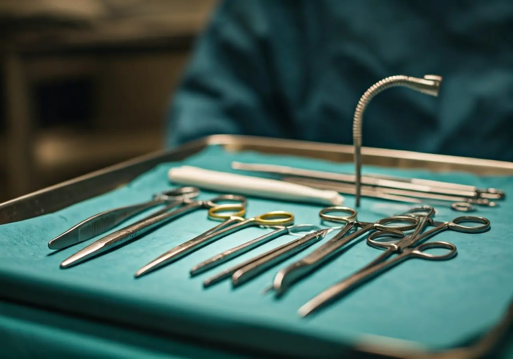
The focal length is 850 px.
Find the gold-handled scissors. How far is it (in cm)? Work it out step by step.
Pixel: (216, 236)
Endpoints: (135, 274), (290, 212)
Apparent size = sqrt((290 - 135)^2 + (274 - 212)^2) = 167 px
Real size ≈ 13.4 cm
Distance = focal length * real size / apparent size = 850 * 13.4 / 167 = 68.2 cm
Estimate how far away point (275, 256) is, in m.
0.62
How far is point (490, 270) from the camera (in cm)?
61.3
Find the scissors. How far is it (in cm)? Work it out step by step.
Pixel: (403, 253)
Endpoints: (298, 311), (486, 219)
Apparent size = sqrt((486 - 298)^2 + (311 - 219)^2) = 209 px
Real size ≈ 15.6 cm
Distance = focal length * real size / apparent size = 850 * 15.6 / 209 = 63.4 cm
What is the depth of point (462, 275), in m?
0.61
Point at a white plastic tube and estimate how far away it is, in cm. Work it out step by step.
Pixel: (252, 186)
Endpoints: (168, 173), (343, 199)
Apparent size = sqrt((343 - 168)^2 + (199 - 173)^2) = 177 px
Real size ≈ 16.6 cm
Distance = focal length * real size / apparent size = 850 * 16.6 / 177 = 79.7 cm
